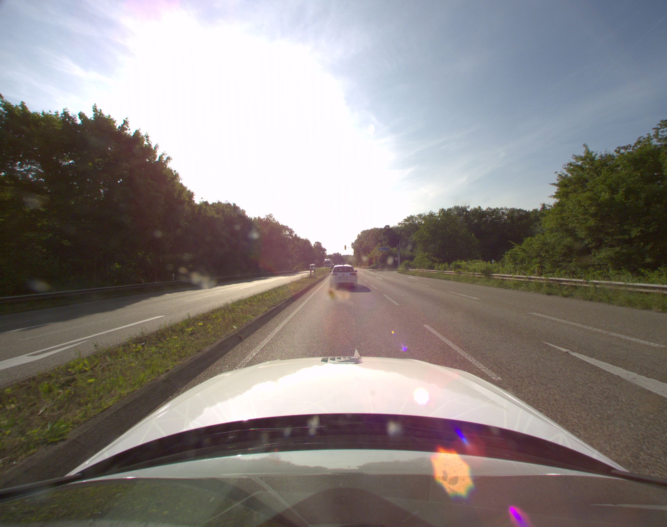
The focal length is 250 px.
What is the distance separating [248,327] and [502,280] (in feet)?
50.9

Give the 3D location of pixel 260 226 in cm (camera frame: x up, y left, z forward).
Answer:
(760, 1677, 5397)

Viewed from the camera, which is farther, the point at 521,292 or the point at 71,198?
the point at 71,198

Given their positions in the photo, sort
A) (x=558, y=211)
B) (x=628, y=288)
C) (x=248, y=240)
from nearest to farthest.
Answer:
(x=628, y=288), (x=558, y=211), (x=248, y=240)

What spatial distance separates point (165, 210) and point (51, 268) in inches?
355

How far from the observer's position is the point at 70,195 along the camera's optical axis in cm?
1853

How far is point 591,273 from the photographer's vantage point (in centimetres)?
1104

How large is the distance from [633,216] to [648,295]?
6493mm

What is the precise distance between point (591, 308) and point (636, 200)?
663cm

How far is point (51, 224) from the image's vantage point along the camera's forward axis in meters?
21.5

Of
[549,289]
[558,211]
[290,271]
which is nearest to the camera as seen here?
[549,289]

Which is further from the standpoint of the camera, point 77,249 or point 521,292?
point 77,249

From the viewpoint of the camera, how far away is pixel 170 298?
13.8 meters

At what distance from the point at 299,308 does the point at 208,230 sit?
30041mm

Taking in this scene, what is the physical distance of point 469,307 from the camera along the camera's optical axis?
8.45 meters

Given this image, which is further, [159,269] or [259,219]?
[259,219]

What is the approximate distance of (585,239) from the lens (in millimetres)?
12982

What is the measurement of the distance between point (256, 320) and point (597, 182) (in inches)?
625

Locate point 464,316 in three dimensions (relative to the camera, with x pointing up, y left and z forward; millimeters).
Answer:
(-1525, -3565, 7027)

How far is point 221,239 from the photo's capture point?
33.4 meters

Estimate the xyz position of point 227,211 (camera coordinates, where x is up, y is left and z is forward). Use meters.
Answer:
(7.94, 17.70, 39.86)

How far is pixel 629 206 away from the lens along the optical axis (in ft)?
36.0

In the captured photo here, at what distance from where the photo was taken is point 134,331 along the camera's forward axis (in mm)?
5863
